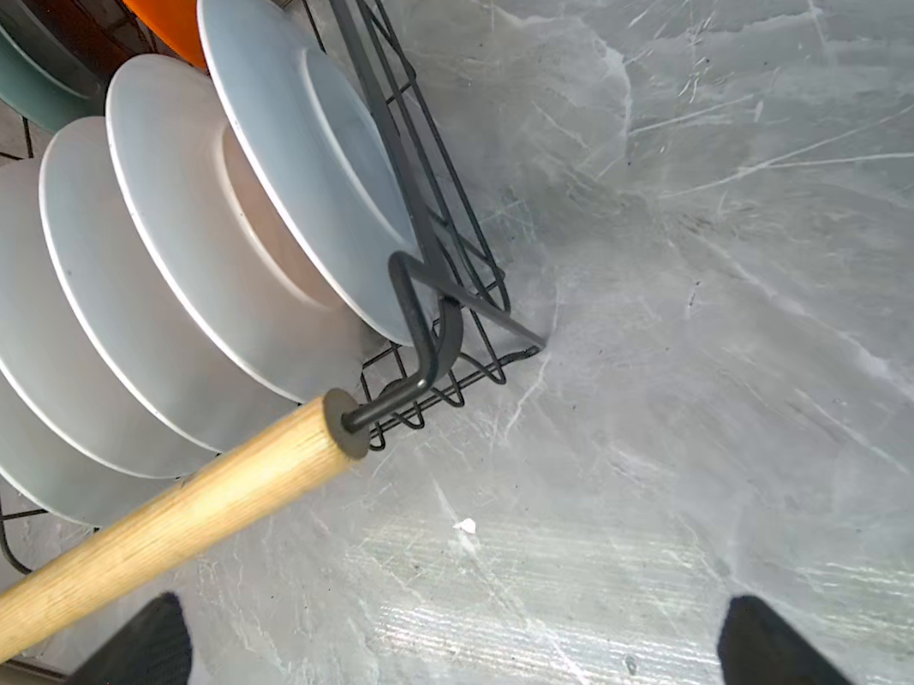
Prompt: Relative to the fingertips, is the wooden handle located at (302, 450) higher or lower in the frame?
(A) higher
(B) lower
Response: A

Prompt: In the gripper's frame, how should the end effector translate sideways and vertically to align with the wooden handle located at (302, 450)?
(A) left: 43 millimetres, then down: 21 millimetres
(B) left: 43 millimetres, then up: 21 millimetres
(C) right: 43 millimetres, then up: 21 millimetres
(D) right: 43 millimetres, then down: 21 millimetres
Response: A

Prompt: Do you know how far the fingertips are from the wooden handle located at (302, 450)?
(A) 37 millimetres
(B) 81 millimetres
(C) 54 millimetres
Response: B

